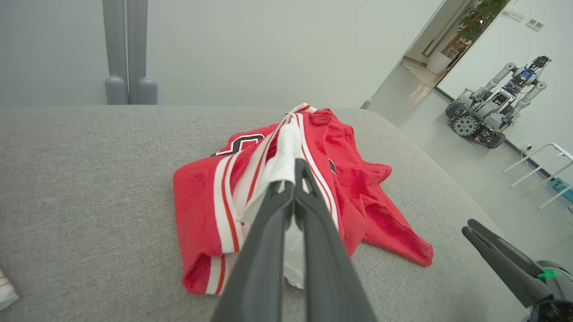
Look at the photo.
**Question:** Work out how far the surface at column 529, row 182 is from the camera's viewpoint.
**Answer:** Approximately 111.7 in

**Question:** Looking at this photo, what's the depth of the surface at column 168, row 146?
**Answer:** Approximately 10.0 in

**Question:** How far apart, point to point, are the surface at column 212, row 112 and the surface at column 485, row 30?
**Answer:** Approximately 187.2 in

